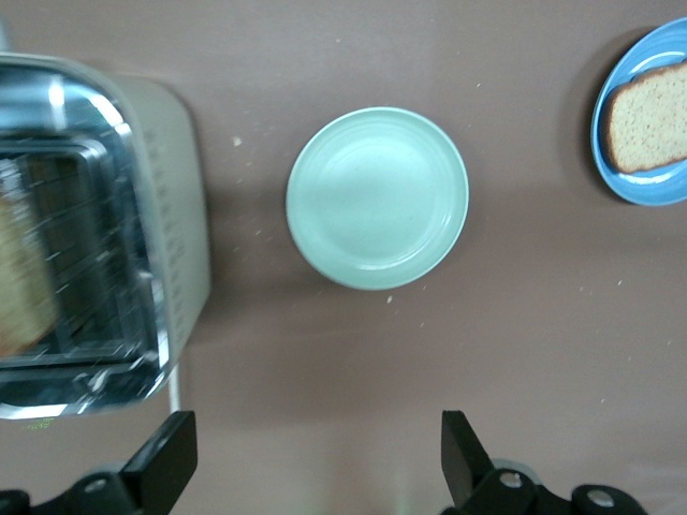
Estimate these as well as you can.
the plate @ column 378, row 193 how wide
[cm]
19.8 cm
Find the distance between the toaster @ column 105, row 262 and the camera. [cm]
27.7 cm
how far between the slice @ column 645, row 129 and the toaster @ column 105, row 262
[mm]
549 mm
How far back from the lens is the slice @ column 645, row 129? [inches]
18.1 in
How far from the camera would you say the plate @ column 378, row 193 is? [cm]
46.3 cm
